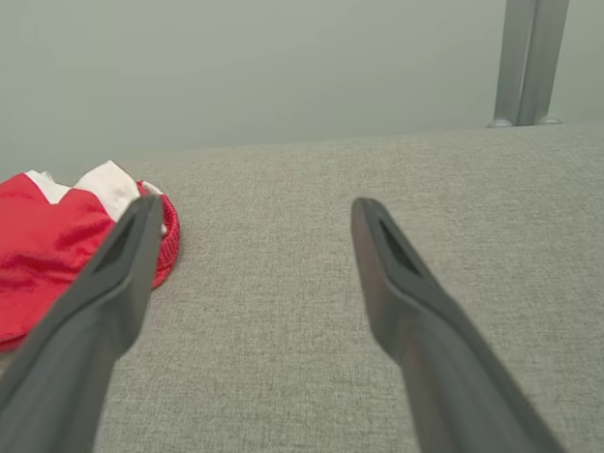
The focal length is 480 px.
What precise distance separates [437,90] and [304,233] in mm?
478

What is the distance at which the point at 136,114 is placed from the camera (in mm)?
730

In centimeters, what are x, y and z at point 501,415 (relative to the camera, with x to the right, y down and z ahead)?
(2.6, 2.5, 6.7)

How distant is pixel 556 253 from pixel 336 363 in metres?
0.14

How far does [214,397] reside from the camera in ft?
0.72

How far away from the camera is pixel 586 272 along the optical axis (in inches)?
10.25

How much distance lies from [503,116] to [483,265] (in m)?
0.52

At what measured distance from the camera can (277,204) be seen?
339 mm

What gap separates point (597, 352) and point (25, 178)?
1.190 feet

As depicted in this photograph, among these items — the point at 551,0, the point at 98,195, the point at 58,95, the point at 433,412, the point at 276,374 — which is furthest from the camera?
the point at 58,95

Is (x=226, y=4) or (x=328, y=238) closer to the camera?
(x=328, y=238)

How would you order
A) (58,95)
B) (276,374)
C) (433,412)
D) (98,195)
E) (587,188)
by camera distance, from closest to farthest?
(433,412)
(276,374)
(98,195)
(587,188)
(58,95)

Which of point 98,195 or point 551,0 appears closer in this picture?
point 98,195

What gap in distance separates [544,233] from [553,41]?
486 millimetres

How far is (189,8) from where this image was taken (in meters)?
0.63

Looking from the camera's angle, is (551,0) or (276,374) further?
(551,0)

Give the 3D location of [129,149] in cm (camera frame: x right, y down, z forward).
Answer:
(-29.2, -12.9, 76.5)

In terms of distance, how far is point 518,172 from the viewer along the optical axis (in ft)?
1.14

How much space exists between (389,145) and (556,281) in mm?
184

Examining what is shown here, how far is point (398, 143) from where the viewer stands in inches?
16.05

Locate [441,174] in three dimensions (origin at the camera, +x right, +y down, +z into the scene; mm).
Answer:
(99, -38, 355)

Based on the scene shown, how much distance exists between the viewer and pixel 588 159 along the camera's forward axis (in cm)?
36.0

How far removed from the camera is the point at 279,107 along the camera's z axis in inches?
28.20
